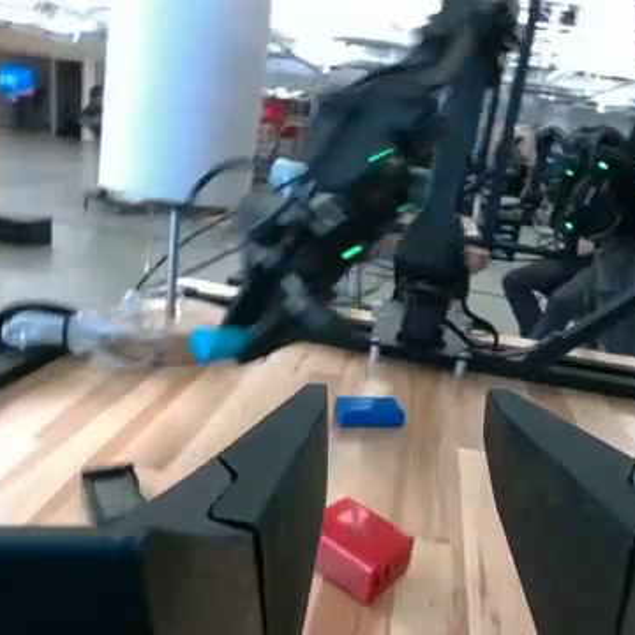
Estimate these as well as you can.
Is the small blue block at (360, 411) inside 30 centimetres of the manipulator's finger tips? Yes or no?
No
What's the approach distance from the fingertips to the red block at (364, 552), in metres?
0.171 metres
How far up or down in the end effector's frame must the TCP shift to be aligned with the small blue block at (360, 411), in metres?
0.204 metres down
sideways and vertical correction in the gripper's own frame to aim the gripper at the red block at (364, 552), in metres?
0.005 metres left and 0.185 metres down
